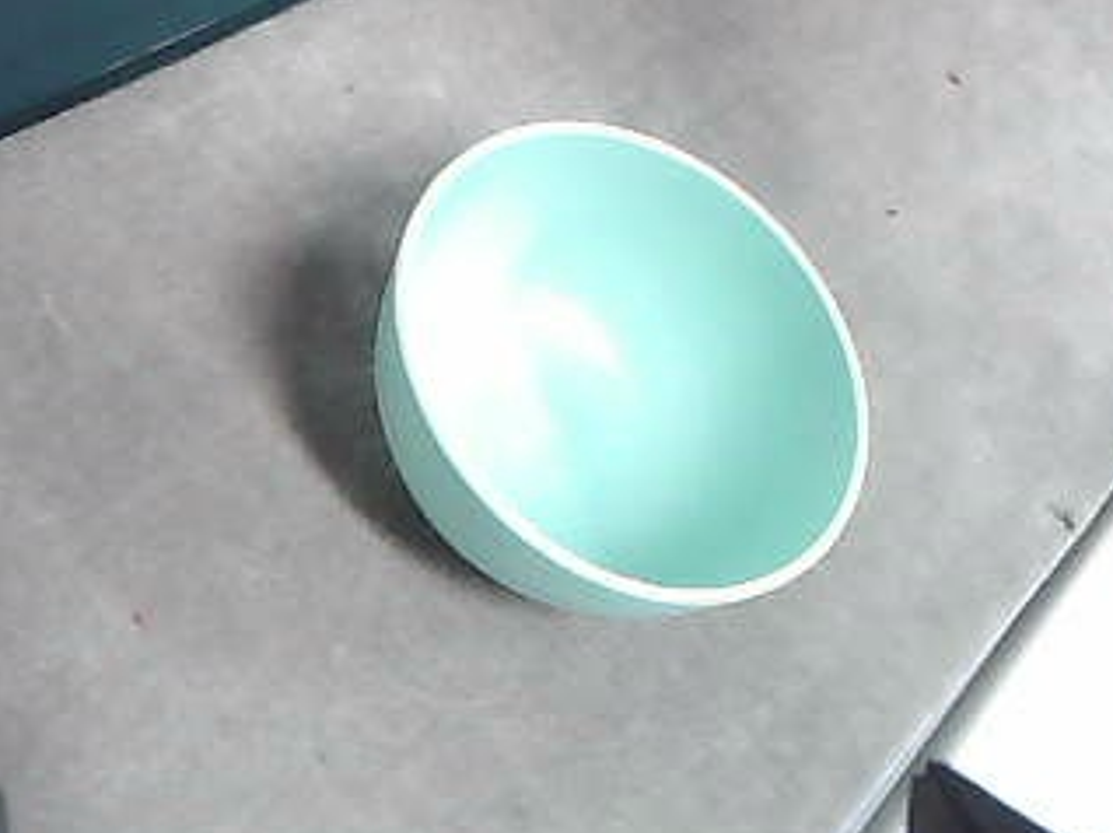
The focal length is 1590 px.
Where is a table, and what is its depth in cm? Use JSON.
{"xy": [197, 715], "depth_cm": 33.7}
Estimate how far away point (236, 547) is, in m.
0.357
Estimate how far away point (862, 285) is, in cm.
48.0
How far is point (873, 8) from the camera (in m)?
0.538
